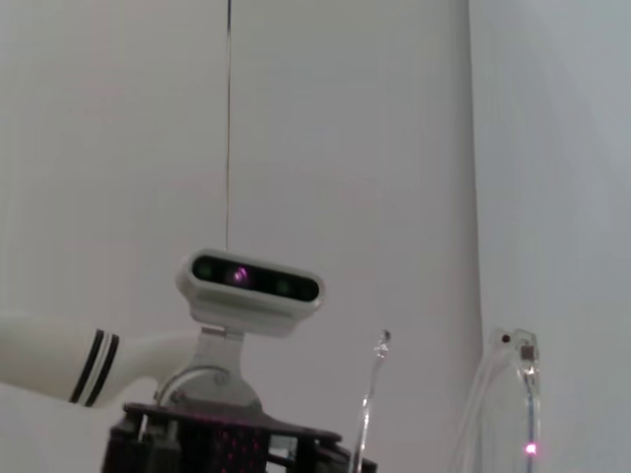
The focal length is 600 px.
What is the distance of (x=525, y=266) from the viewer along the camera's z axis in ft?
2.46

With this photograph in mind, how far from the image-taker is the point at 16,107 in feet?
2.40

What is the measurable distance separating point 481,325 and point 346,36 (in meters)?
0.45

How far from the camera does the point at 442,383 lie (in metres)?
0.83

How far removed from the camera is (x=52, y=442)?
70.8 cm

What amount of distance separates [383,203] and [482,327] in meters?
0.23

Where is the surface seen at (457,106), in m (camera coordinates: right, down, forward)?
(0.198, -0.192, 0.875)

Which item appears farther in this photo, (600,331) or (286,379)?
(286,379)

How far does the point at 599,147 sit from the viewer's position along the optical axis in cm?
62.6

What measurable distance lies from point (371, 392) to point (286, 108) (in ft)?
1.31

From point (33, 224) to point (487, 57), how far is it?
24.93 inches

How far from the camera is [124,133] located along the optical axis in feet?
2.49

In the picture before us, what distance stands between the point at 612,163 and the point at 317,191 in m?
0.36

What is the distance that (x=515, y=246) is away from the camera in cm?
77.3

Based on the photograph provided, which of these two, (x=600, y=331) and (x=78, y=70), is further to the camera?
(x=78, y=70)

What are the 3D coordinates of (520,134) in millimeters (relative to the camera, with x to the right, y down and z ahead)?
(252, -132, 764)

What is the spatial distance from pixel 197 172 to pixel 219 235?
0.281 feet

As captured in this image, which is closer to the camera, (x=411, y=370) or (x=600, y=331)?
(x=600, y=331)

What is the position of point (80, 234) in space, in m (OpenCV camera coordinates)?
(-0.295, -0.005, 0.735)

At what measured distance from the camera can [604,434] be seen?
2.020 ft

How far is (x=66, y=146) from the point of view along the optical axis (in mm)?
742
